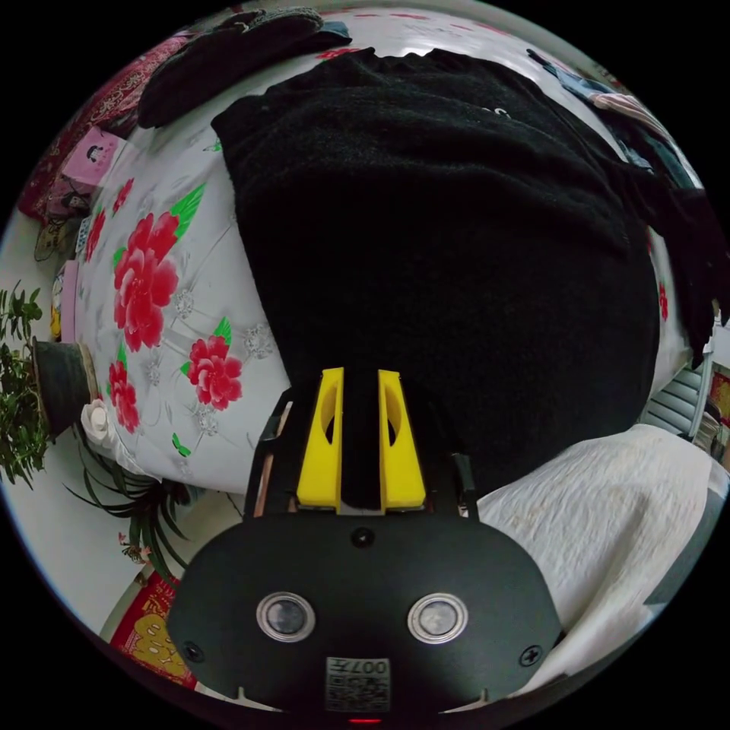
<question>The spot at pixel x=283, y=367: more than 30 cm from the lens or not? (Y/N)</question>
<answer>N</answer>
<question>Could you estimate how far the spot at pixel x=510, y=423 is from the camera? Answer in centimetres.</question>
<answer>About 18.5 cm</answer>
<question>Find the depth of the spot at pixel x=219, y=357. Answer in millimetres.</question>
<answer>About 207 mm</answer>
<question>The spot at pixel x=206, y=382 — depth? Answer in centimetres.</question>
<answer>About 21.2 cm</answer>
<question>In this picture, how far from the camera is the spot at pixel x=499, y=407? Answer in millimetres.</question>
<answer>About 184 mm</answer>
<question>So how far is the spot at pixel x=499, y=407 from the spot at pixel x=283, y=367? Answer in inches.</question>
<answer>About 8.6 in</answer>
